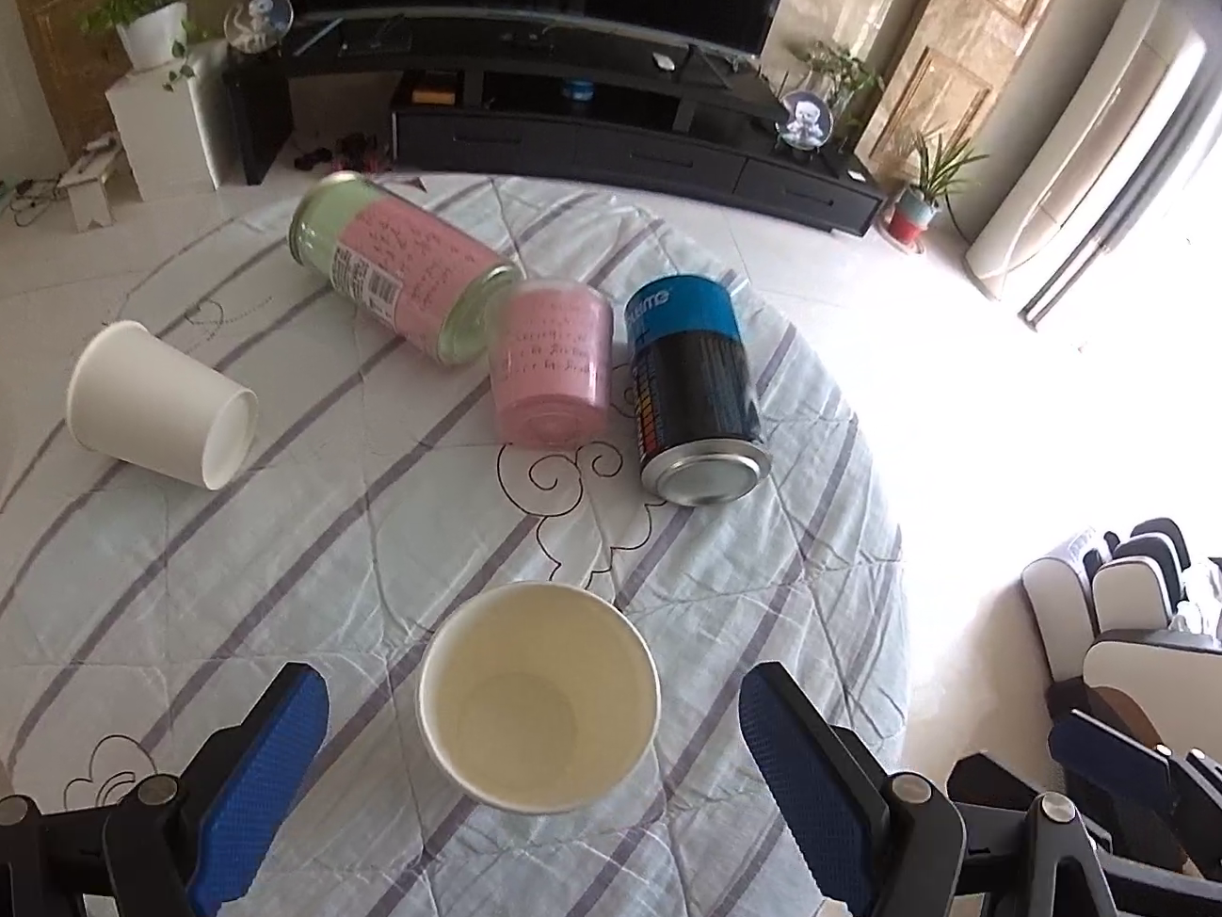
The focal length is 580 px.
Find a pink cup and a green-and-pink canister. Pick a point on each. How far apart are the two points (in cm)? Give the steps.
Pink cup: at (550, 334), depth ≈ 26.5 cm
Green-and-pink canister: at (413, 270), depth ≈ 26.9 cm
Gap in the image plane ≈ 7.7 cm
Depth gap = 26.9 - 26.5 = 0.4 cm
Distance = sqrt(gap in the image plane^2 + depth gap^2) = sqrt(7.7^2 + 0.4^2) = 7.7 cm
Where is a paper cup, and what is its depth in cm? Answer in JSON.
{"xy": [142, 402], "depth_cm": 22.4}
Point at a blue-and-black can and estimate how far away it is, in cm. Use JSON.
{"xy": [696, 402], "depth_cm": 25.6}
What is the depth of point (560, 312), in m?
0.269
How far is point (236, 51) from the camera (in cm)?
108.2
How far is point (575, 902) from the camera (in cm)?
20.7
